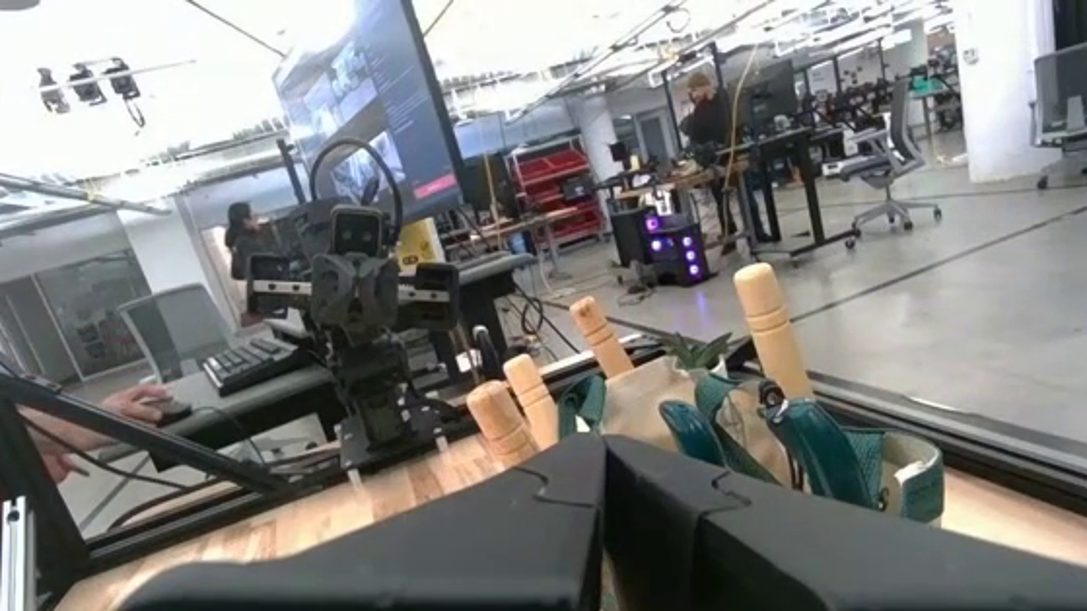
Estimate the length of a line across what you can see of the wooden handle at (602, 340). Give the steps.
Physical size ≈ 4.9 cm
Edge pixels: (580, 300), (620, 373)
Apparent size = √((620 - 580)² + (373 - 300)²) = 83 px
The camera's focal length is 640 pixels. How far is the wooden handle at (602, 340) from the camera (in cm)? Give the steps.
Distance = focal length · physical size / apparent size = 640 · 4.9 / 83 = 37.8 cm
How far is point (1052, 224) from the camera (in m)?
4.085
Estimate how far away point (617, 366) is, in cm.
37.3
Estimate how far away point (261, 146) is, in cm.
492.9
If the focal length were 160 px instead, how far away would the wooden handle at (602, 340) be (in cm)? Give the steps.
Distance = focal length · physical size / apparent size = 160 · 4.9 / 83 = 9.4 cm
